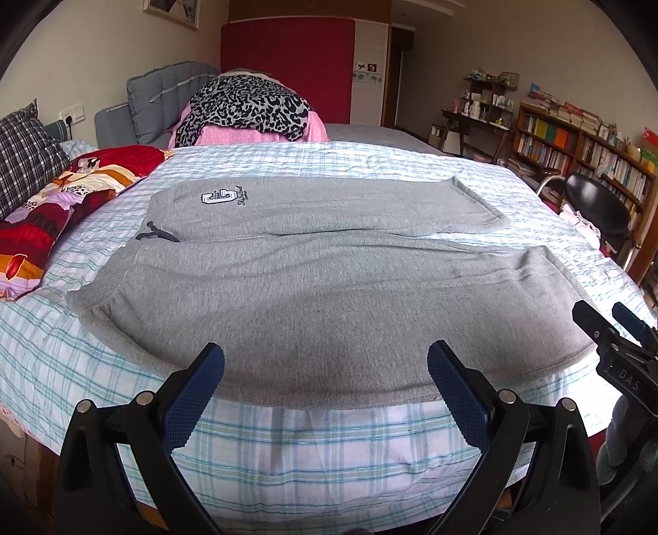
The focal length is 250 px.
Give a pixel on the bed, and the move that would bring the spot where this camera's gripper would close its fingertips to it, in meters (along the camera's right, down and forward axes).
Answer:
(329, 445), offset (0.003, 0.086, 0.016)

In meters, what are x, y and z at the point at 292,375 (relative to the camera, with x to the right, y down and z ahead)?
(-0.025, 0.078, 0.178)

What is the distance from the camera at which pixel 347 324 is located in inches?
8.52

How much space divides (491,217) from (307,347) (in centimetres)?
46.7

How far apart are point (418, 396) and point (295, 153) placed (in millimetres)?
674

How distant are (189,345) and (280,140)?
1.049 meters

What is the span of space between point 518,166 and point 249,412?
284.8 centimetres

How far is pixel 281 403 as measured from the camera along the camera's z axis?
153 millimetres

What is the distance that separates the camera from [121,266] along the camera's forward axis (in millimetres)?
227

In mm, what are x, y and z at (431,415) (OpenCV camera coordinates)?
(83, 113, 162)

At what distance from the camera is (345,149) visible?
690mm

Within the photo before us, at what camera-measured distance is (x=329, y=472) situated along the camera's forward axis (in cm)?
13.7

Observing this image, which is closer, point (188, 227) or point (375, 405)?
point (375, 405)

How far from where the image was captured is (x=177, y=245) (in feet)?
0.874

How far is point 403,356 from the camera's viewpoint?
19.1 centimetres

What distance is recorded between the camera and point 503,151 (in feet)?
6.565

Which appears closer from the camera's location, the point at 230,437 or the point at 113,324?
the point at 230,437

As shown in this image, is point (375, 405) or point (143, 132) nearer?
point (375, 405)
